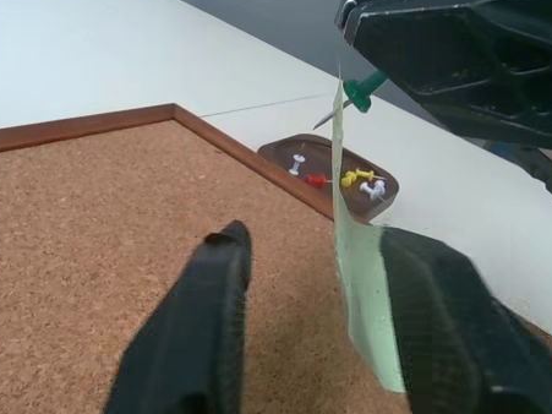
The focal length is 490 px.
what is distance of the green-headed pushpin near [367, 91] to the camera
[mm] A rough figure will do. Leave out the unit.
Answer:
101
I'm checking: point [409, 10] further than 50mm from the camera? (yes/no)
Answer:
yes
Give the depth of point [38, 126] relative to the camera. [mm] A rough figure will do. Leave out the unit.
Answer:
255
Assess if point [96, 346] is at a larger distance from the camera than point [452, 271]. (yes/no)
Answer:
yes
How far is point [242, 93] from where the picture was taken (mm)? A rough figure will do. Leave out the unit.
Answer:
452
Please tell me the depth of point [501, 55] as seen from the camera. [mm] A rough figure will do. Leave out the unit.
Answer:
80
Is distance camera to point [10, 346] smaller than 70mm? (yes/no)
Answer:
no
